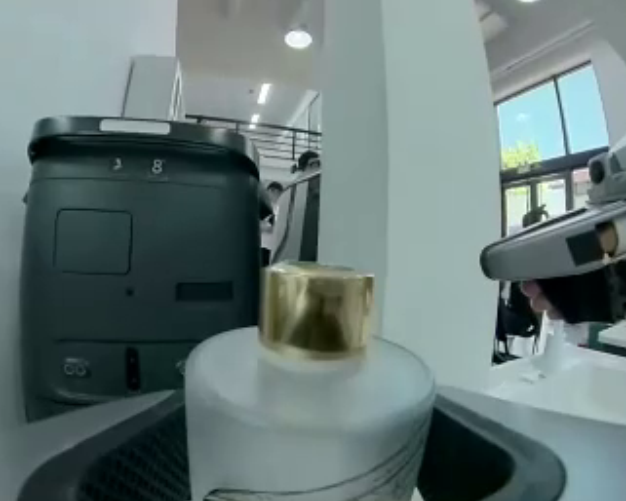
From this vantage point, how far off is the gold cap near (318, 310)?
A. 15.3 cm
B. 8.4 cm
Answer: B.
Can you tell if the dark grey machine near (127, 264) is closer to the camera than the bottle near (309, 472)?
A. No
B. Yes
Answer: A.
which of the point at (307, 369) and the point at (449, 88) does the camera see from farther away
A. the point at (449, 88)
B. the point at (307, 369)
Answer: A.
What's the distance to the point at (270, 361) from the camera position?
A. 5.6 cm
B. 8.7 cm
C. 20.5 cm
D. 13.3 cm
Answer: B.
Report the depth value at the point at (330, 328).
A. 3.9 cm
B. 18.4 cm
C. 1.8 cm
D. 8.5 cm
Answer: D.
